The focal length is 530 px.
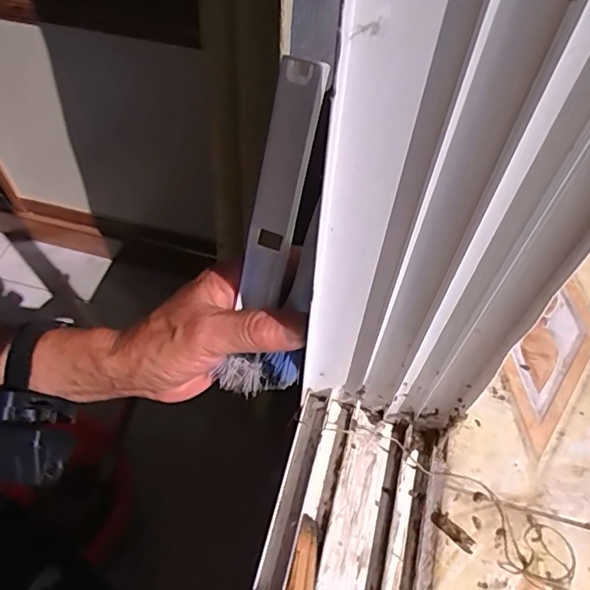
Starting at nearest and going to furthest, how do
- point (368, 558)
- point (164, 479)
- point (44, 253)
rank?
1. point (368, 558)
2. point (164, 479)
3. point (44, 253)

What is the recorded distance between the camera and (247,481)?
1.340 meters

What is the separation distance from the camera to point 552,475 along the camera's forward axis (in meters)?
0.283

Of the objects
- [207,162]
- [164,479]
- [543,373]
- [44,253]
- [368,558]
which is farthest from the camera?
[44,253]

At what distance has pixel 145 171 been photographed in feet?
4.203

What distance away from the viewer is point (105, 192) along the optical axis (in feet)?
4.475

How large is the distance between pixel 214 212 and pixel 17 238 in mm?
682

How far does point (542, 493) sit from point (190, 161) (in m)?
1.070

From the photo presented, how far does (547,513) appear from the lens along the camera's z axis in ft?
0.893

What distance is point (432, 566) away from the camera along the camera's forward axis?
10.15 inches

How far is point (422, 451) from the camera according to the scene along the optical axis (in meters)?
0.291

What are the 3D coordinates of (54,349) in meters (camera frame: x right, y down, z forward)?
(-0.135, 0.030, 0.296)

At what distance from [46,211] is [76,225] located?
0.293 feet

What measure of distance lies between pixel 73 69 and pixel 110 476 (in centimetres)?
89.4

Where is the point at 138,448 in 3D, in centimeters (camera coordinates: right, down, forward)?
(-39.0, 38.1, 131.0)

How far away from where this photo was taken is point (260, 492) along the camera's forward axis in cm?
132.9

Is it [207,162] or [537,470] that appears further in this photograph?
[207,162]

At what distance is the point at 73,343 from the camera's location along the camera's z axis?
0.952ft

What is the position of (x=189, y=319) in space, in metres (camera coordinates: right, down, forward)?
(-0.051, 0.012, 0.254)

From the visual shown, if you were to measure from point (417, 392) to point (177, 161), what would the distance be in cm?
107.3

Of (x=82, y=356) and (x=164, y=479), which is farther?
(x=164, y=479)

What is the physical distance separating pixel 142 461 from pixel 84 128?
2.709 ft

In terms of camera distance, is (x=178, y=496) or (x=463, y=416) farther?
(x=178, y=496)
